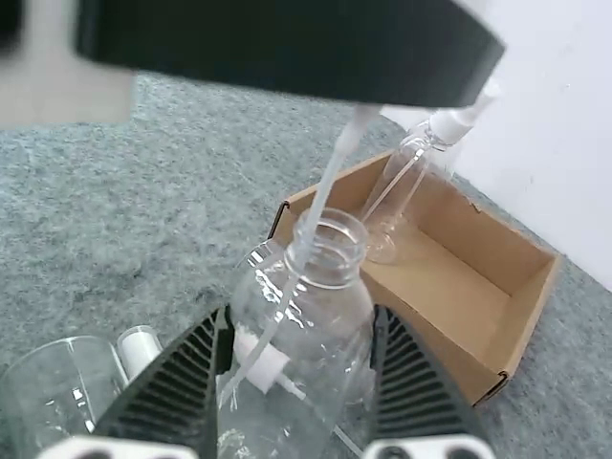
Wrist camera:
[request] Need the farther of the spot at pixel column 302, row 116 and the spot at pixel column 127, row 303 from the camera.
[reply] The spot at pixel column 302, row 116
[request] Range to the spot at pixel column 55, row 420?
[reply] ~7.1 inches
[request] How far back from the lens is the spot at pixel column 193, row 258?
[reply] ~10.4 inches
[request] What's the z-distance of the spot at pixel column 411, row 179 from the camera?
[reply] ~11.4 inches
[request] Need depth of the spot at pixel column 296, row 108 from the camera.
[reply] ~18.1 inches
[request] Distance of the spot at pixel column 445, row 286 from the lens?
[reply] ~12.7 inches
